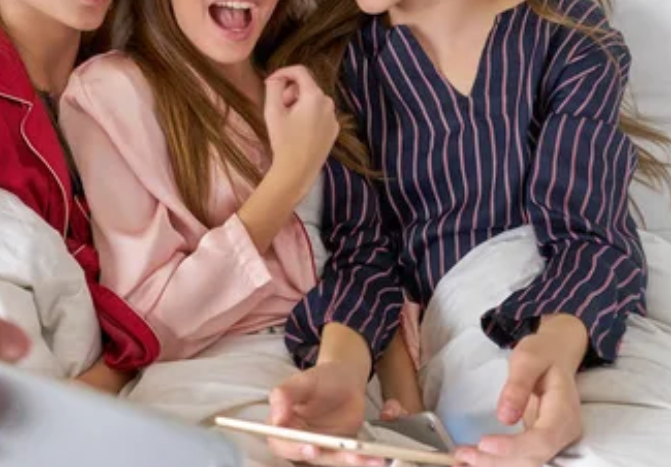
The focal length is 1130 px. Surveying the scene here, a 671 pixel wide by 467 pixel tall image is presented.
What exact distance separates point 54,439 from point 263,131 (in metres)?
0.79

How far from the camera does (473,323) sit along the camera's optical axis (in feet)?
4.07

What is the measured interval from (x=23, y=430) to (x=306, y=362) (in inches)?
27.2

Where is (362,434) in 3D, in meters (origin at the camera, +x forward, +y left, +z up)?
(1.12, -0.03, -0.20)

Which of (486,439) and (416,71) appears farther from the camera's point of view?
(416,71)

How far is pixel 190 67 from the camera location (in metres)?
1.32

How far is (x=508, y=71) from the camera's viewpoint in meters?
1.34

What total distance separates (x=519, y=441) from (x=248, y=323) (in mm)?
380

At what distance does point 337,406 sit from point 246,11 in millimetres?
492

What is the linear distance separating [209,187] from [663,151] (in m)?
0.60

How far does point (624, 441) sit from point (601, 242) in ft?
0.86

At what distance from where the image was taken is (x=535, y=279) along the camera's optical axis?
1.24m

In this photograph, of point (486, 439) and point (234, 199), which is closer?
point (486, 439)

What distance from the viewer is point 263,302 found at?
1.30m

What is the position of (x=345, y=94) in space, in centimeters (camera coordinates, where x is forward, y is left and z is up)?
(139, -1, 17)

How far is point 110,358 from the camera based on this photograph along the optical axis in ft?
3.90

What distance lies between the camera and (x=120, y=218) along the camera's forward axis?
1.23 meters

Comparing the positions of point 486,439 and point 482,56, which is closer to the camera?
point 486,439

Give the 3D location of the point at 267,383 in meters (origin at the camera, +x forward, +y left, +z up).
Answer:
(1.18, 0.07, -0.15)

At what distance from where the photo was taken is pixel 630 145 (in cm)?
133

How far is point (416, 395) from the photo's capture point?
127 centimetres
